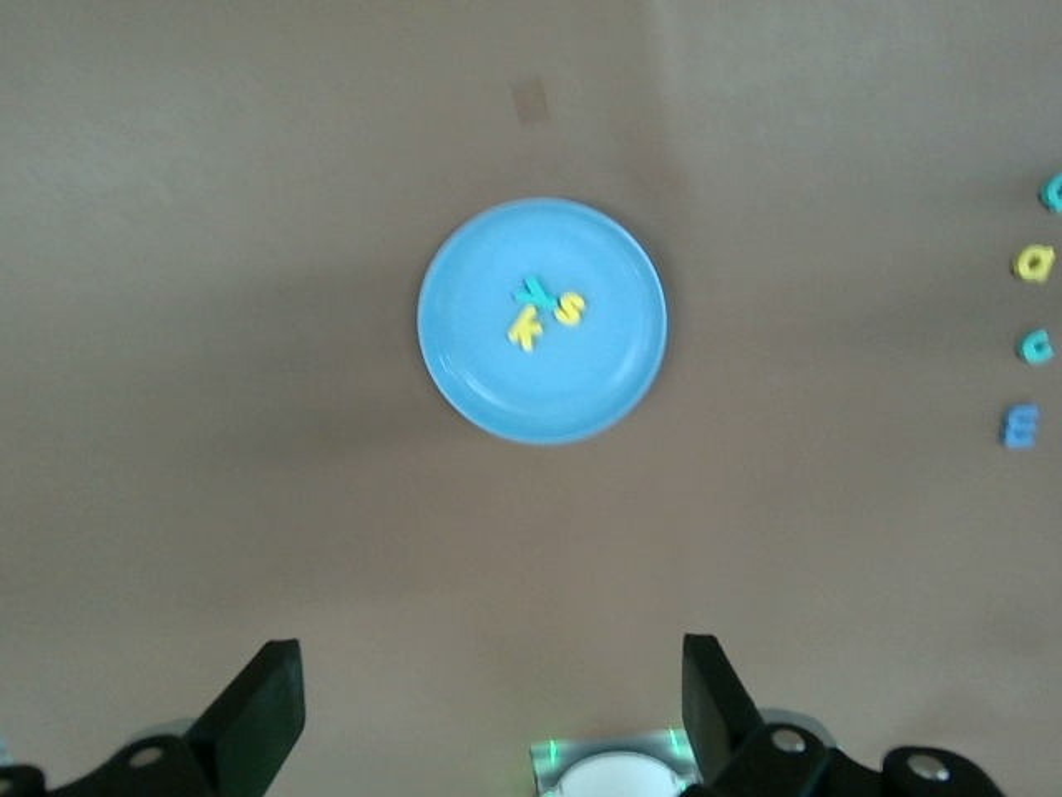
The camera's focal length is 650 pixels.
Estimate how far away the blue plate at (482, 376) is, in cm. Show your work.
True size ≈ 20.0 cm
Opposite edges: (417, 321), (667, 321)
Size in pixels = 667 − 417 = 250 px
Depth = focal length × true size / size in pixels = 650 × 20.0 / 250 = 52.0 cm
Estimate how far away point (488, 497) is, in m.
0.595
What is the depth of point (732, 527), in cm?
60.2
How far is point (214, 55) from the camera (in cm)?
46.8
